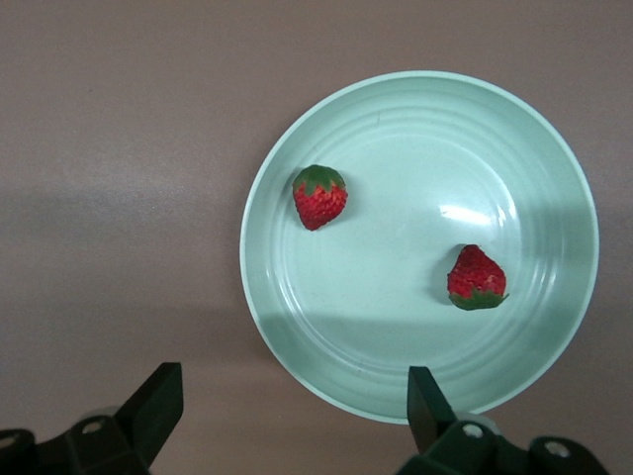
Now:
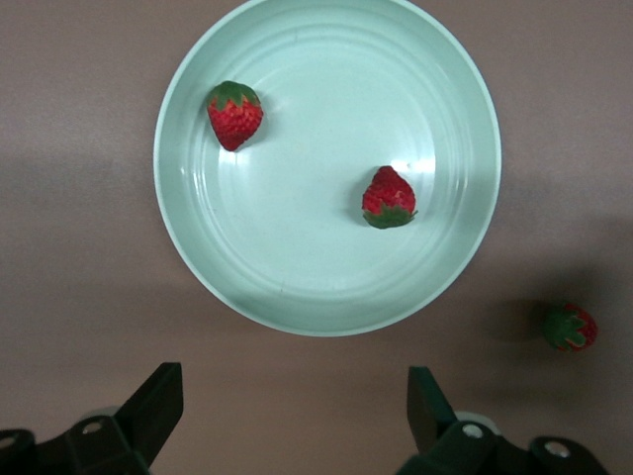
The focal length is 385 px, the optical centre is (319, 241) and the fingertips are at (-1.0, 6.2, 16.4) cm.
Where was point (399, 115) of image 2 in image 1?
[482, 192]
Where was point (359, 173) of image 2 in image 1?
[442, 252]
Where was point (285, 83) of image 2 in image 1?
[366, 163]
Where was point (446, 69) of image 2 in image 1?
[532, 146]
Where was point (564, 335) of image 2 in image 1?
out of view
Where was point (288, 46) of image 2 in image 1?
[370, 127]
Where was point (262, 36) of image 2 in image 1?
[347, 120]
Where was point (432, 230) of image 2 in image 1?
[520, 309]
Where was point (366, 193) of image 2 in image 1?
[453, 274]
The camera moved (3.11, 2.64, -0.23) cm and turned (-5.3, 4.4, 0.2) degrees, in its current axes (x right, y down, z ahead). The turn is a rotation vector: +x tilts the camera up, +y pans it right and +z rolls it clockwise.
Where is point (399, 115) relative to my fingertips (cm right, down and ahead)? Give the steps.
In image 1: (482, 192)
Lens distortion: small
Without the rotation = (482, 192) rotated by (5.3, -4.4, -0.2) degrees = (450, 157)
Shift in x = 450 − 399 = 51 px
Pixels from centre = 450 − 319 = 131 px
Depth = (focal length × move right − pixels from centre × move ahead) / shift = (385 × 3.11 − 131 × (-0.23)) / 51 = (1197.35 − (-30.13)) / 51 = 1227.48 / 51 = 24.1 cm
Right of the camera = (x − centre x) × depth / focal length = (399 − 319) × 24.1 / 385 = 5.0 cm
Down from the camera = (y − centre y) × depth / focal length = (115 − 241) × 24.1 / 385 = -7.9 cm
Offset = (right, down, depth) − fingertips = (5.0, -7.9, 24.1) − (-1.0, 6.2, 16.4) = (6.0, -14.1, 7.7) cm
Between the fingers? no
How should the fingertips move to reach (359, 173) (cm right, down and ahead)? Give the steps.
In image 1: (442, 252)
Lens distortion: small
Without the rotation = (442, 252) rotated by (5.3, -4.4, -0.2) degrees = (410, 216)
Shift in x = 410 − 359 = 51 px
Pixels from centre = 410 − 319 = 91 px
Depth = (focal length × move right − pixels from centre × move ahead) / shift = (385 × 3.11 − 91 × (-0.23)) / 51 = (1197.35 − (-20.93)) / 51 = 1218.28 / 51 = 23.9 cm
Right of the camera = (x − centre x) × depth / focal length = (359 − 319) × 23.9 / 385 = 2.5 cm
Down from the camera = (y − centre y) × depth / focal length = (173 − 241) × 23.9 / 385 = -4.2 cm
Offset = (right, down, depth) − fingertips = (2.5, -4.2, 23.9) − (-1.0, 6.2, 16.4) = (3.5, -10.4, 7.5) cm
Between the fingers? no
